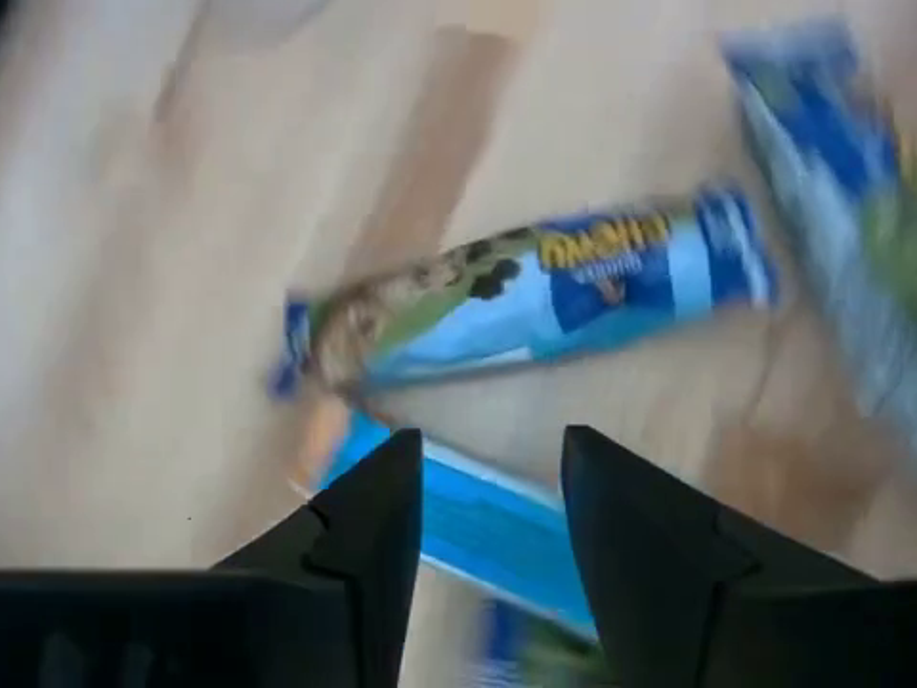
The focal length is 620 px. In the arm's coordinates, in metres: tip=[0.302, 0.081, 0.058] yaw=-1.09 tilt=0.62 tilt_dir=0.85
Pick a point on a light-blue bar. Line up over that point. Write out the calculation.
Light-blue bar: at (484, 545)
Spot straight below the gripper: (538, 468)
Gap right in the image ~ -0.011 m
Gap up in the image ~ -0.019 m
Image right, in the arm's axes = (cos(yaw), sin(yaw)) = (cos(-1.09), sin(-1.09)) = (0.462, -0.887)
Image up, in the arm's axes = (-sin(yaw), cos(yaw)) = (0.887, 0.462)
Move = gap right * image right + gap up * image up = -0.011 * (0.462, -0.887) + (-0.019) * (0.887, 0.462) = (-0.022, 0.001) m
Target = tip + move = (0.302, 0.081) + (-0.022, 0.001) = (0.280, 0.082) m
Distance to move = sqrt((-0.022)**2 + 0.001**2) = 0.022 m
Lined up already (within 0.02 m)? 0.022 >= 0.02, so no
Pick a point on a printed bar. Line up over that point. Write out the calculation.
Printed bar: at (532, 295)
Spot straight below the gripper: (538, 468)
Gap right in the image ~ 0.003 m
Gap up in the image ~ 0.041 m
Image right, in the arm's axes = (cos(yaw), sin(yaw)) = (cos(-1.09), sin(-1.09)) = (0.462, -0.887)
Image up, in the arm's axes = (-sin(yaw), cos(yaw)) = (0.887, 0.462)
Move = gap right * image right + gap up * image up = 0.003 * (0.462, -0.887) + 0.041 * (0.887, 0.462) = (0.038, 0.016) m
Target = tip + move = (0.302, 0.081) + (0.038, 0.016) = (0.340, 0.097) m
Distance to move = sqrt(0.038**2 + 0.016**2) = 0.041 m
Lined up already (within 0.02 m)? 0.041 >= 0.02, so no
